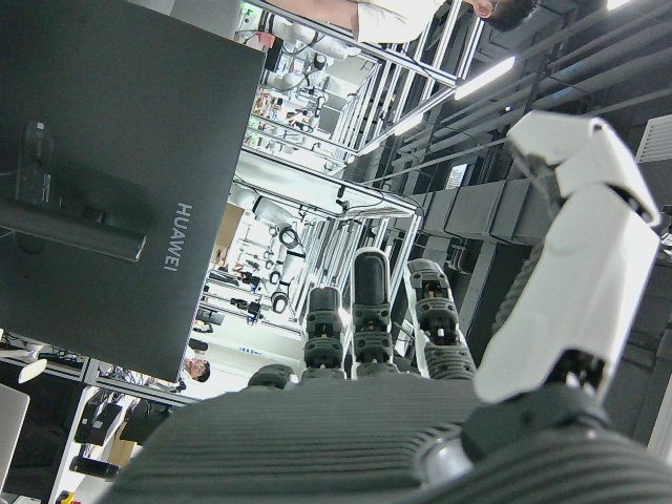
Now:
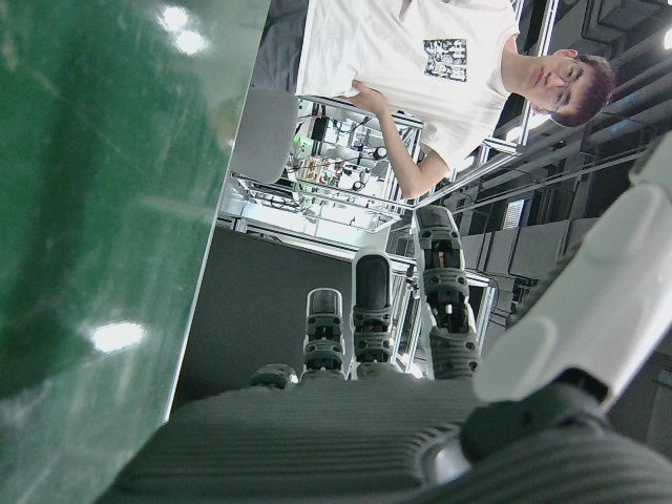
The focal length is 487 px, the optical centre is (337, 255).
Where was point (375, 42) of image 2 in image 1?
out of view
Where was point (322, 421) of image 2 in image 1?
on the gripper
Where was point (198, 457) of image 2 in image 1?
on the gripper
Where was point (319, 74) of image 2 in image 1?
out of view
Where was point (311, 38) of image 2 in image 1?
out of view
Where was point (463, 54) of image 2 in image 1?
out of view
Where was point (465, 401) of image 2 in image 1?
on the gripper
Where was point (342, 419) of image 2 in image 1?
on the gripper
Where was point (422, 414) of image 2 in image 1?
on the gripper
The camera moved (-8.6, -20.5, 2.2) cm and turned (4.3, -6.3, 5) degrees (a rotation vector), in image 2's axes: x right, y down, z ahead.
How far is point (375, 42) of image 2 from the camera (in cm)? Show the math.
In image 1: out of view, so can't triangulate
Estimated depth ≈ 127.4 cm
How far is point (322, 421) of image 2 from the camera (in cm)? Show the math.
In image 1: it moves with the camera, so can't triangulate
Estimated depth ≈ 9.4 cm
